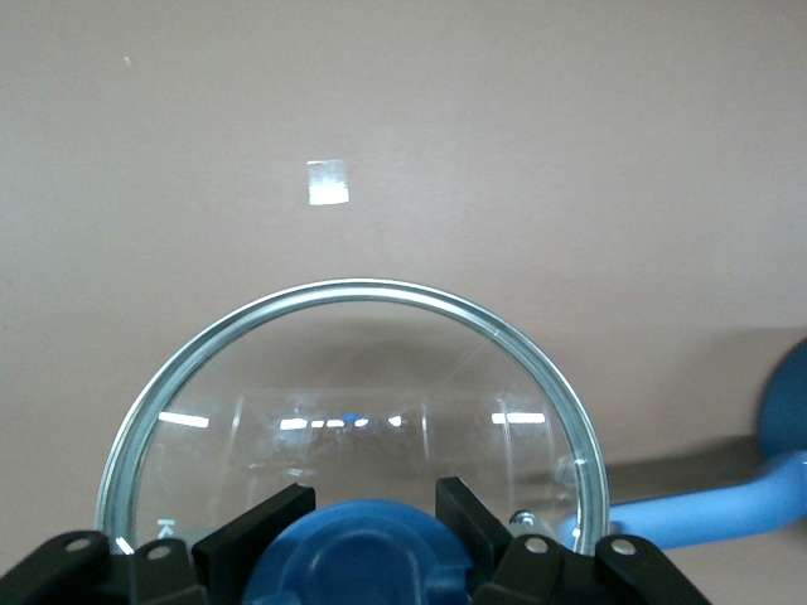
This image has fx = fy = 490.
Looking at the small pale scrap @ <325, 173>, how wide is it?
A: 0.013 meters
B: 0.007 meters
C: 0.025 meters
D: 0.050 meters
C

